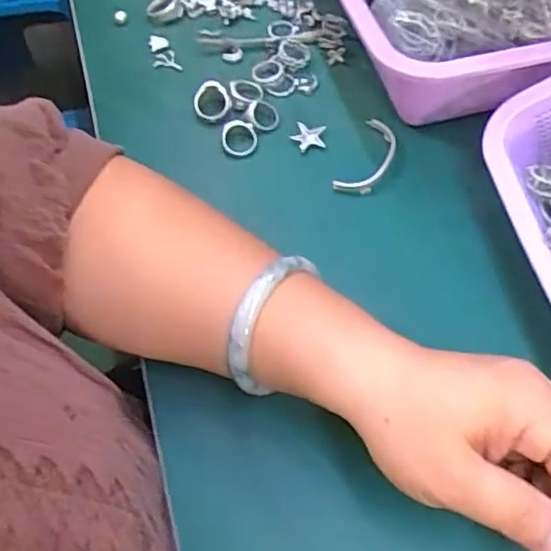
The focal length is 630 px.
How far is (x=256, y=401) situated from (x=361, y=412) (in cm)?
8.3

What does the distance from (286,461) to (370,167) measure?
188mm

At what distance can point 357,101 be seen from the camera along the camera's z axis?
0.44 m

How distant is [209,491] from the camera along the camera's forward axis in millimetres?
319

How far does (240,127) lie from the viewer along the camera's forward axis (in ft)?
1.38

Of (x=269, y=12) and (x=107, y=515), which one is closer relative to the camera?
(x=107, y=515)

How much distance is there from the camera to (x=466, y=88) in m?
0.37

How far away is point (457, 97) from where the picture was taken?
39.1 centimetres

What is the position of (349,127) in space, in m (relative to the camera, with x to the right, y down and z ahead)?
(0.051, -0.102, 0.428)

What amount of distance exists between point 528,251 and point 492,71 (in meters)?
0.11

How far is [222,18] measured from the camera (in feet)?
1.58

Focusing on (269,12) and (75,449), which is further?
(269,12)

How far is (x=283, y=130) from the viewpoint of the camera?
0.42 meters

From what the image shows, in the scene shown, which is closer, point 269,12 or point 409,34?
point 409,34

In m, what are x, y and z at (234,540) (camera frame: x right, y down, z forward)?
(-0.018, 0.121, 0.310)

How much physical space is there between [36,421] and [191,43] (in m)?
0.33

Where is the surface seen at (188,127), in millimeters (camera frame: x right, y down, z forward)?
(-59, -102, 434)

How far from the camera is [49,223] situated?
28.9 cm

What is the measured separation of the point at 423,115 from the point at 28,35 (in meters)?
0.75

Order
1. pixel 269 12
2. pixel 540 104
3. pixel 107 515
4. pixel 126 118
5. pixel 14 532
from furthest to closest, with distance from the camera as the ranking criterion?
pixel 269 12 → pixel 126 118 → pixel 540 104 → pixel 107 515 → pixel 14 532

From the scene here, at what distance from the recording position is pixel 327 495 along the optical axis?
31.8 cm

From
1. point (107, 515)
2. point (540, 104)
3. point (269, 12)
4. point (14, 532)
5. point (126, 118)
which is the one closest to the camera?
point (14, 532)

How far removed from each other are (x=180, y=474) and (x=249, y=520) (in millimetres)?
39
